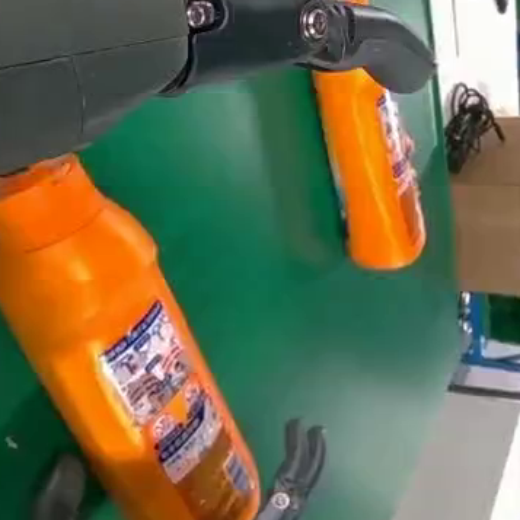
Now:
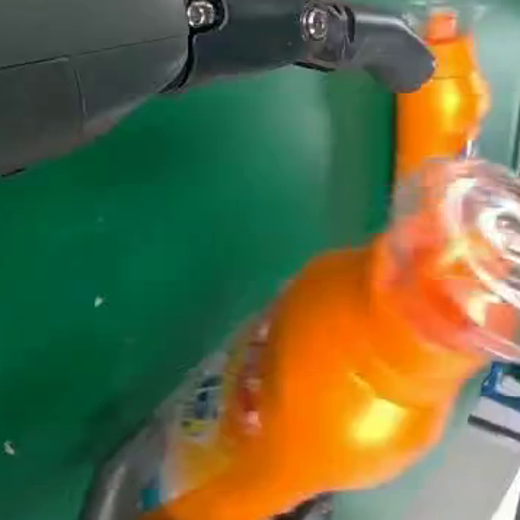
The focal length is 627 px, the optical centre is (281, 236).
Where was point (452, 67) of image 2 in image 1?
hidden
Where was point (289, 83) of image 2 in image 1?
hidden
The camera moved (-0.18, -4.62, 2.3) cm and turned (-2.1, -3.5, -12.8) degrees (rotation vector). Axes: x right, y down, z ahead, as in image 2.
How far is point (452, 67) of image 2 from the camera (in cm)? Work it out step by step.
In image 1: hidden, so can't triangulate
Depth by eye ≈ 51.6 cm
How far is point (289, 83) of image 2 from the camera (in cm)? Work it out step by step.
In image 1: hidden, so can't triangulate
Depth by eye ≈ 44.5 cm
